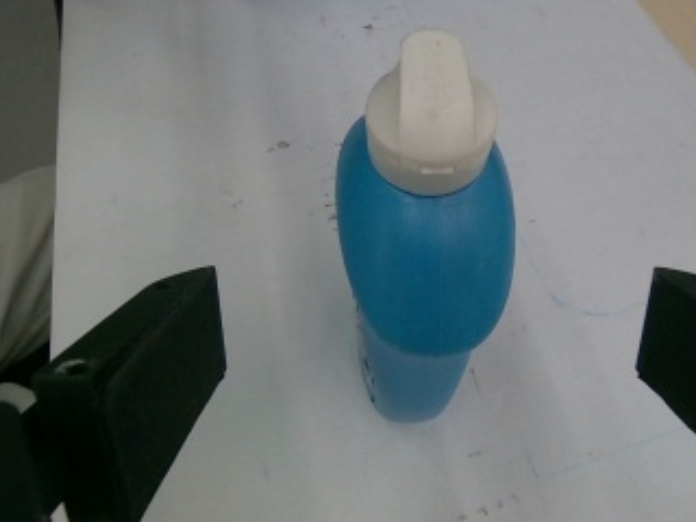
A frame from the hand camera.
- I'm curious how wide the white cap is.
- Around 0.031 meters
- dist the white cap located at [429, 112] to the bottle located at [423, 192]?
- Around 0.021 meters
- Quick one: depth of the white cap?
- Around 0.107 meters
